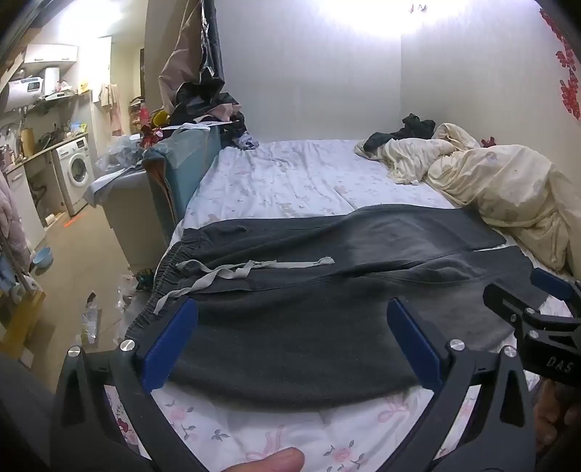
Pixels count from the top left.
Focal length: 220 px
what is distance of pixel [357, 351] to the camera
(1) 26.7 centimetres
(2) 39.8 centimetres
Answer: 1
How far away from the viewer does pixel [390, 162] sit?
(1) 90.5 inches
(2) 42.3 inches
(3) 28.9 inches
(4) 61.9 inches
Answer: 2
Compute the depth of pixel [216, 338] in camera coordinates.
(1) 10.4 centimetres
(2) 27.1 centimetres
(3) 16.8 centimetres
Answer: 2
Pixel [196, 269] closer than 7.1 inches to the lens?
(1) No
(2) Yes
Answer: 1
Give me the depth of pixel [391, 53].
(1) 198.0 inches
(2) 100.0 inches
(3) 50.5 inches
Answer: 3
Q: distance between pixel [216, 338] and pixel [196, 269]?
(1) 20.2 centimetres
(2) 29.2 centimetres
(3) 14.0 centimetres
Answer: 3
